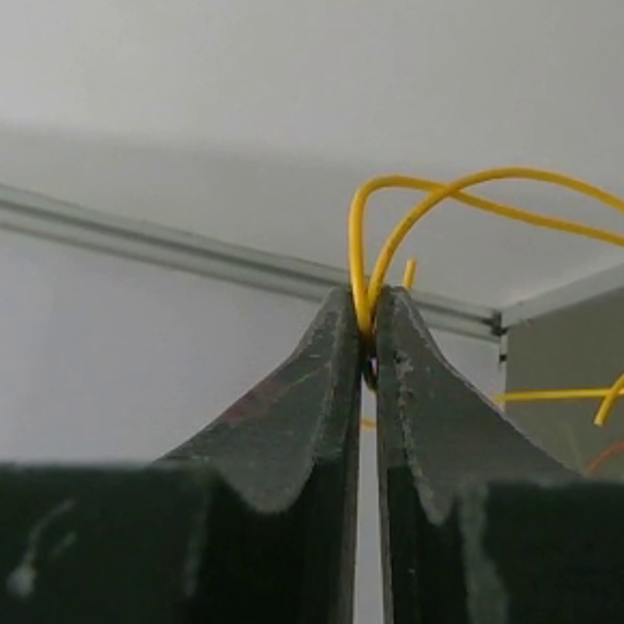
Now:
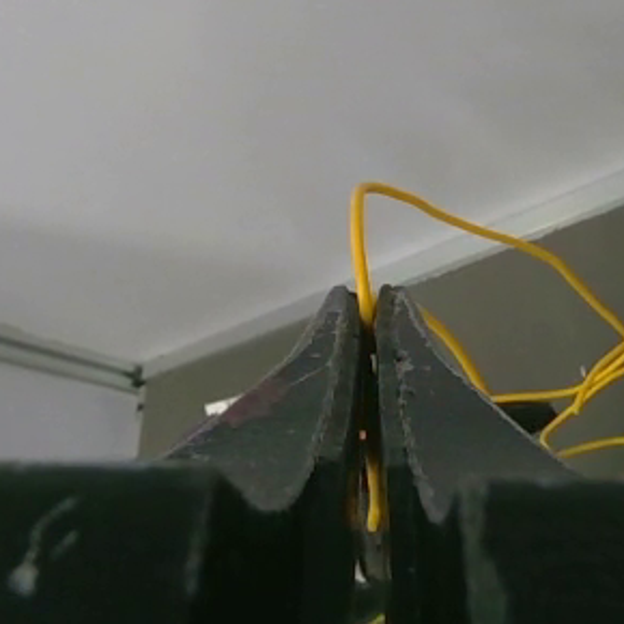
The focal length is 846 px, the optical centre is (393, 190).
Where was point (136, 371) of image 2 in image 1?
[495, 318]
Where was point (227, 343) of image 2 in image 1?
[597, 290]
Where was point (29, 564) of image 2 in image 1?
on the gripper
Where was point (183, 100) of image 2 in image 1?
[542, 0]
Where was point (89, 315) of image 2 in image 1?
[442, 261]
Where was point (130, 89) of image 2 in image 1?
out of view
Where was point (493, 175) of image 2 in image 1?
out of view
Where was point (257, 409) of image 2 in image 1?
on the gripper
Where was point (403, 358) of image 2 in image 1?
on the gripper
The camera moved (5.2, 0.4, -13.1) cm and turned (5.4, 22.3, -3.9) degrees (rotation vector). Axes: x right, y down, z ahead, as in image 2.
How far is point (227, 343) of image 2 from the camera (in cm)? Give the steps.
Match in image 1: (597, 290)
Lens distortion: small
Corrected for the turn = (597, 290) rotated by (-5.4, -22.3, 3.9) degrees = (253, 373)
Parallax in y = 373 - 343 = 30 px
Pixels from centre = 373 - 190 = 183 px
Depth = (focal length * move down - pixels from centre * move ahead) / parallax = (846 * 0.4 - 183 * (-13.1)) / 30 = (338.4 - (-2397.3)) / 30 = 2735.7 / 30 = 91.2 cm
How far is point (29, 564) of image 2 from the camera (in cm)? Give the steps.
Match in image 1: it moves with the camera, so can't triangulate
Depth ≈ 3.1 cm
